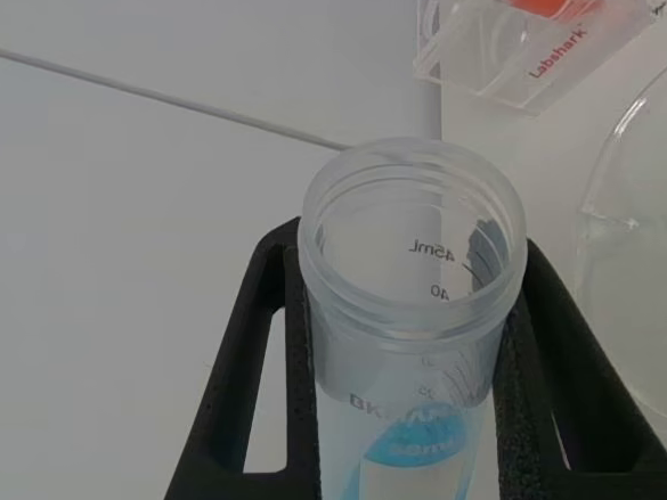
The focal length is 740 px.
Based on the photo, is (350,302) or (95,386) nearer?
(350,302)

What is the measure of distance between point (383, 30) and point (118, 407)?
0.295m

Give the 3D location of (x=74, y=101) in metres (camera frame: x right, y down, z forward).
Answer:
(-0.132, -0.075, 0.377)

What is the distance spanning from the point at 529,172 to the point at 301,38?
0.573ft

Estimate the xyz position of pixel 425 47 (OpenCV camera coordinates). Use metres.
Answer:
(0.042, -0.093, 0.342)

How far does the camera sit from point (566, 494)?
7.4 cm

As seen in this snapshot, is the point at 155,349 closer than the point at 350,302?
No

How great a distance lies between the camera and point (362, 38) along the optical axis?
476 millimetres

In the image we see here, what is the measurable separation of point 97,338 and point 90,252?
0.043 metres

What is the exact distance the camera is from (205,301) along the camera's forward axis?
0.374 m

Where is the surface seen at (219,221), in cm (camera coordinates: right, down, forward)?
(-6.0, -1.5, 39.0)

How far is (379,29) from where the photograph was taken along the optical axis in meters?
0.485

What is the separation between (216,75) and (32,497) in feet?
0.786

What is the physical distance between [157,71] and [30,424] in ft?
0.646

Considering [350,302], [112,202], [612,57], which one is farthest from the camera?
[112,202]

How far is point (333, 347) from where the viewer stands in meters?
0.108

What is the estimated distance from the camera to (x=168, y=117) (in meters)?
0.397

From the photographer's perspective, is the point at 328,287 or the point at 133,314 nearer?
the point at 328,287

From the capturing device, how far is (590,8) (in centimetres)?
31.0

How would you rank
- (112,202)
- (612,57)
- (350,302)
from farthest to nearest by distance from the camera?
(112,202) > (612,57) > (350,302)

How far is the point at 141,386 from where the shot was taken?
34.5cm

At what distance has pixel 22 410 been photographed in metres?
0.319

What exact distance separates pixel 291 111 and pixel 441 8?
12.4cm
